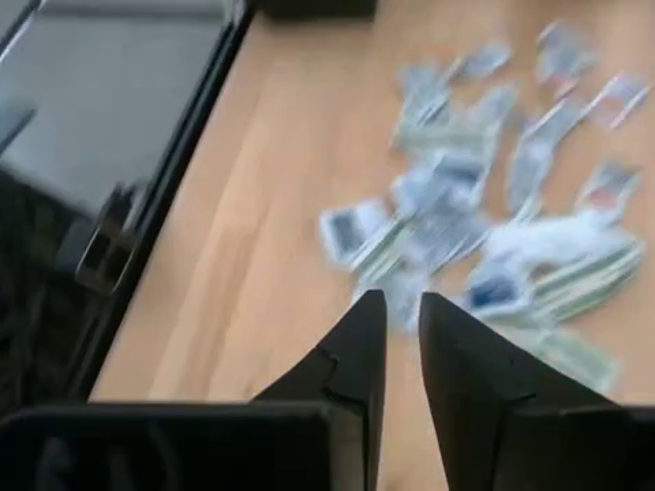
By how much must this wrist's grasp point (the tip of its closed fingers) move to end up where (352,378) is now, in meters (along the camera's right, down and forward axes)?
(-0.015, 0.001, -0.043)

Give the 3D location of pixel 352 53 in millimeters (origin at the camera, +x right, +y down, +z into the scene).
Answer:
(27, -202, 468)

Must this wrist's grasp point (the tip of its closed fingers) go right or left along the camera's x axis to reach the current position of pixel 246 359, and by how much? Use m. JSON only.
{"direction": "left", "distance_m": 0.080}

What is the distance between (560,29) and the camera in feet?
1.386

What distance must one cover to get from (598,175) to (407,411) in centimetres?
24.4

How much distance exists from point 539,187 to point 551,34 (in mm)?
180

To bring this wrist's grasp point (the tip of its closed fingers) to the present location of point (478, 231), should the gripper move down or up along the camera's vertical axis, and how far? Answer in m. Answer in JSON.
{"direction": "up", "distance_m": 0.030}

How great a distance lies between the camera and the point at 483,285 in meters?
0.325

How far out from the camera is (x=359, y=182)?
0.393m

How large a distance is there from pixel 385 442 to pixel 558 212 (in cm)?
22.1

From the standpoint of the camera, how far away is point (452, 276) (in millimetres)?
336

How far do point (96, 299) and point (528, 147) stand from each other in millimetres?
386

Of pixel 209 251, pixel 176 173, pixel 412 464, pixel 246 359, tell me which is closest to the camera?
pixel 412 464

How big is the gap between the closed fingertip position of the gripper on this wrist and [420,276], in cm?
23.8

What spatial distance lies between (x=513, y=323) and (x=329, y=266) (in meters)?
0.147

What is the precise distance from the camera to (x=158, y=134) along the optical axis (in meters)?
0.502

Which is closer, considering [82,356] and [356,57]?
[82,356]

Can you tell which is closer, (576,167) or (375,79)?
(576,167)

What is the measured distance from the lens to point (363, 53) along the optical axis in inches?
18.28

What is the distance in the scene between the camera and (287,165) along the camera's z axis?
418 millimetres

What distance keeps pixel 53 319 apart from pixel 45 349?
2.4cm

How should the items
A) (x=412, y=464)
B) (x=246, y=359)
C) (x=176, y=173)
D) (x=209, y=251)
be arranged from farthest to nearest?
(x=176, y=173), (x=209, y=251), (x=246, y=359), (x=412, y=464)

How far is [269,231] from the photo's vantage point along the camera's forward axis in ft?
1.277

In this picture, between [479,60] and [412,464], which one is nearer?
[412,464]

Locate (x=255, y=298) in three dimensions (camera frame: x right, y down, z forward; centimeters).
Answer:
(-5.7, 4.2, 36.4)

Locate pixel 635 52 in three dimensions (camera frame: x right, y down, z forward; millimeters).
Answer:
(290, -182, 394)

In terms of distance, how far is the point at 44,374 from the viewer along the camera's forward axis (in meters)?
0.360
